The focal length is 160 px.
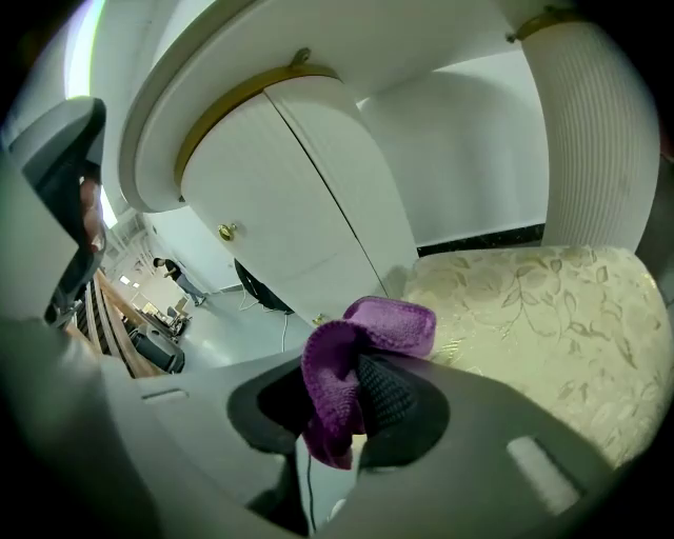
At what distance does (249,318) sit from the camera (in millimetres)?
1326

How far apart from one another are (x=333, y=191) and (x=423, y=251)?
0.66 meters

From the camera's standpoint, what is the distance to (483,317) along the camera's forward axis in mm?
107

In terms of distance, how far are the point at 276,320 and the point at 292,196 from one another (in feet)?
3.65

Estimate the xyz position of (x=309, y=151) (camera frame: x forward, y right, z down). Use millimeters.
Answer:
(155, -34, -132)

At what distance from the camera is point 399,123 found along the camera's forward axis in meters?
0.40

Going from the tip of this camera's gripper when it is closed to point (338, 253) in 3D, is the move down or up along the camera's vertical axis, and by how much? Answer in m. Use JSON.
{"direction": "up", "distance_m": 0.074}

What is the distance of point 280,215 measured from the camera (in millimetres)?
183

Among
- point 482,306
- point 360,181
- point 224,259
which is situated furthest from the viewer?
point 224,259

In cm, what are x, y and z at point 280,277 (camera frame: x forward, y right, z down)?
(24.8, -9.4, 1.6)

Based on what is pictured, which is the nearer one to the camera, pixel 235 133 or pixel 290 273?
pixel 235 133

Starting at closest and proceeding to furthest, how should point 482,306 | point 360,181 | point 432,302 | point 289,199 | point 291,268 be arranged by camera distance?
point 482,306, point 432,302, point 289,199, point 360,181, point 291,268

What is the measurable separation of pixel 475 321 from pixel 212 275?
2.76 metres

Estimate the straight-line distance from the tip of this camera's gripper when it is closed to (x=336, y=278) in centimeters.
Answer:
14.9

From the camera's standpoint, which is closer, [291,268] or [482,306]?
[482,306]

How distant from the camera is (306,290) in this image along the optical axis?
26.4 centimetres

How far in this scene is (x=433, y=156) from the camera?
0.44 meters

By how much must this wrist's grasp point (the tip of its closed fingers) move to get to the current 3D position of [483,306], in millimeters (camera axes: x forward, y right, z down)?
(6, 139, -17)

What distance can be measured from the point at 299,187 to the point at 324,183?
0.03 m

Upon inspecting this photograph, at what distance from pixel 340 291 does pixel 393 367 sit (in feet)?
0.64

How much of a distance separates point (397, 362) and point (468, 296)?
0.354 ft

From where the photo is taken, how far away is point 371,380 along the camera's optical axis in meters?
0.08

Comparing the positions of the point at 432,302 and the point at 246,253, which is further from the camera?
the point at 246,253

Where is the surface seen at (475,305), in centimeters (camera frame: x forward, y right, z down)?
(11.9, 12.7, 3.5)

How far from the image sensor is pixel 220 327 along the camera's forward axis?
1.56 m

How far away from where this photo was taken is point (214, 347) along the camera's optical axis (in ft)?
4.62

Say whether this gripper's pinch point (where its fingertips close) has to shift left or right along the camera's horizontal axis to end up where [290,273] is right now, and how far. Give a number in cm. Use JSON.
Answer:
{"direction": "left", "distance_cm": 6.8}
